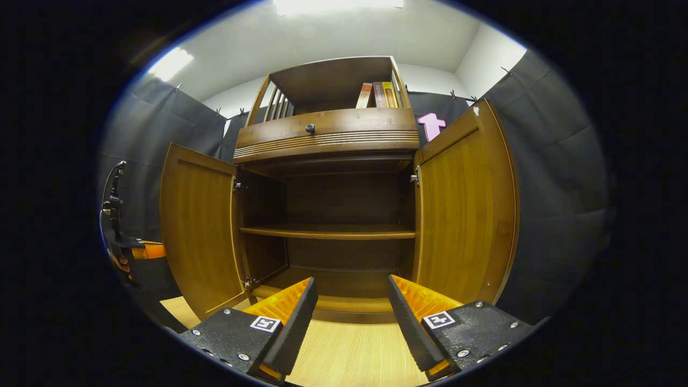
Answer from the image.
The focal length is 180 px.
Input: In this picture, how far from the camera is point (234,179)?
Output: 46.4 centimetres, roughly.
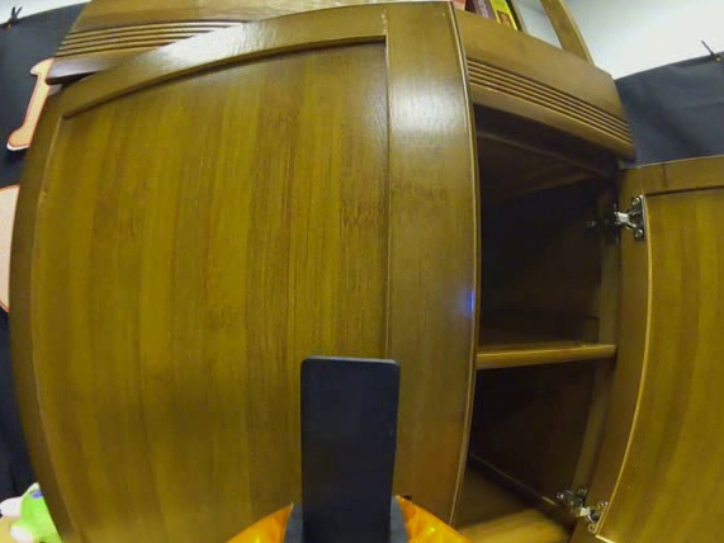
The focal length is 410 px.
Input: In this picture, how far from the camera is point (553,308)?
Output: 47.1 centimetres, roughly.
